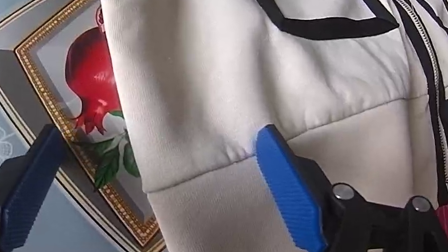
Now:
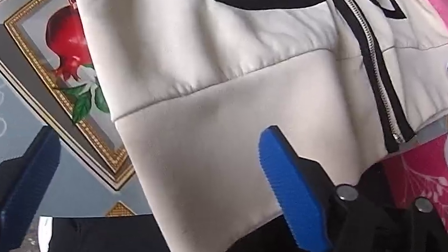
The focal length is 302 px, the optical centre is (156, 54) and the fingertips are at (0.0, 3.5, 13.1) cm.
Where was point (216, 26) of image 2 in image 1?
[279, 66]
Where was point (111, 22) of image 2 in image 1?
[147, 58]
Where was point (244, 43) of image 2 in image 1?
[312, 90]
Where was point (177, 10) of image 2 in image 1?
[231, 40]
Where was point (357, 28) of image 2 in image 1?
[425, 58]
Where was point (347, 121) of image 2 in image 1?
[411, 180]
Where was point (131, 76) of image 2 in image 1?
[170, 136]
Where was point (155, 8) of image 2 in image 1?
[204, 35]
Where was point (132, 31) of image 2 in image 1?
[174, 67]
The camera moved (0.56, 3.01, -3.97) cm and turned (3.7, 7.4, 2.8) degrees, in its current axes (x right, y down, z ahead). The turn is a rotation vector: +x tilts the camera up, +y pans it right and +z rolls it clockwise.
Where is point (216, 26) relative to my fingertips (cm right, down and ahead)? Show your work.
Same point in image 1: (279, 66)
Lens distortion: small
Corrected for the turn = (279, 66) rotated by (-3.7, -7.4, -2.8) degrees = (237, 80)
Parallax in y = 80 − 26 = 54 px
Pixels from centre = 80 − 54 = 26 px
Depth = (focal length × move down − pixels from centre × move ahead) / parallax = (302 × 3.01 − 26 × (-3.97)) / 54 = (909.02 − (-103.22)) / 54 = 1012.24 / 54 = 18.7 cm
Right of the camera = (x − centre x) × depth / focal length = (216 − 156) × 18.7 / 302 = 3.7 cm
Down from the camera = (y − centre y) × depth / focal length = (26 − 54) × 18.7 / 302 = -1.7 cm
From the fingertips = (right, down, depth) − fingertips = (3.7, -1.7, 18.7) − (0.0, 3.5, 13.1) = (3.7, -5.2, 5.6) cm
Between the fingers? no
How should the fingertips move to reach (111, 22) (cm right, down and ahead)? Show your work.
Same point in image 1: (147, 58)
Lens distortion: small
Corrected for the turn = (147, 58) rotated by (-3.7, -7.4, -2.8) degrees = (108, 79)
Parallax in y = 79 − 22 = 57 px
Pixels from centre = 79 − 54 = 25 px
Depth = (focal length × move down − pixels from centre × move ahead) / parallax = (302 × 3.01 − 25 × (-3.97)) / 57 = (909.02 − (-99.25)) / 57 = 1008.27 / 57 = 17.7 cm
Right of the camera = (x − centre x) × depth / focal length = (111 − 156) × 17.7 / 302 = -2.6 cm
Down from the camera = (y − centre y) × depth / focal length = (22 − 54) × 17.7 / 302 = -1.9 cm
From the fingertips = (right, down, depth) − fingertips = (-2.6, -1.9, 17.7) − (0.0, 3.5, 13.1) = (-2.6, -5.4, 4.6) cm
Between the fingers? no
